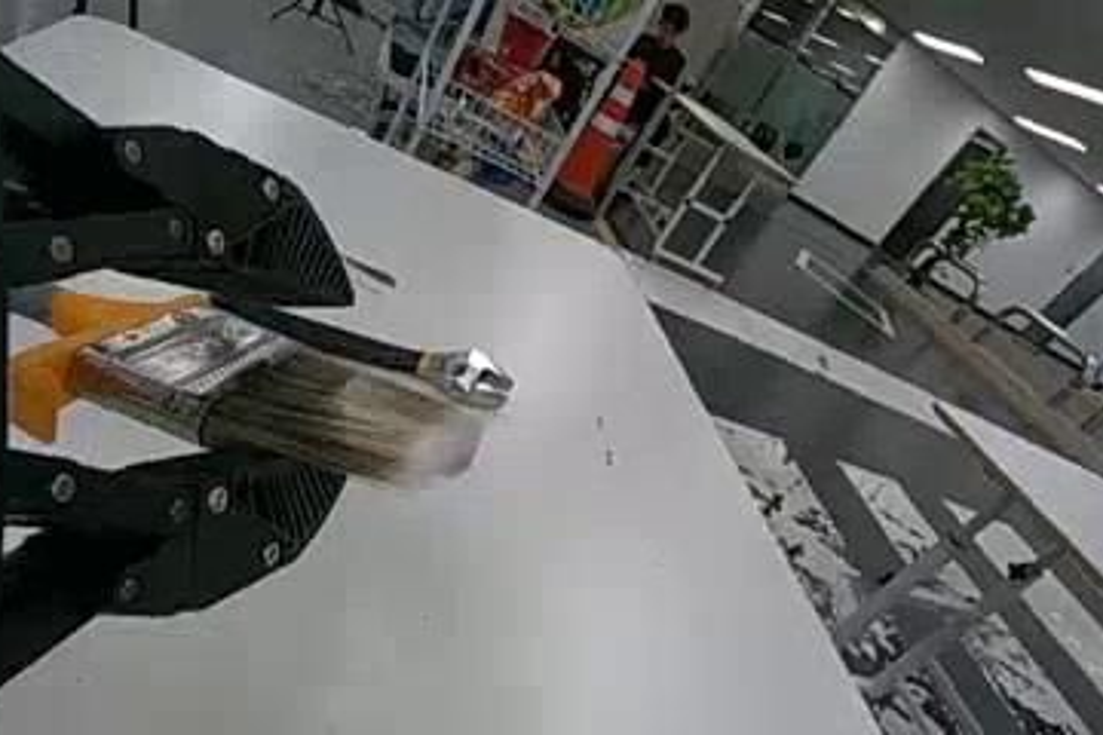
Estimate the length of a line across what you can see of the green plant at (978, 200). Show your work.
True size ≈ 75.4 cm
Opposite edges: (965, 165), (994, 239)
Size in pixels = √((994 − 965)² + (239 − 165)²) = 79 px
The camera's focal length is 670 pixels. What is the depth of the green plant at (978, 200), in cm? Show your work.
Distance from the camera = focal length × true size / size in pixels = 670 × 75.4 / 79 = 639.5 cm
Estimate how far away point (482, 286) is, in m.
0.579
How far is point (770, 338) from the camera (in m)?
3.624
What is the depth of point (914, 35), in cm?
581.2
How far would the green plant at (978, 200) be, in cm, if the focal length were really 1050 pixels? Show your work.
Distance from the camera = focal length × true size / size in pixels = 1050 × 75.4 / 79 = 1002.2 cm
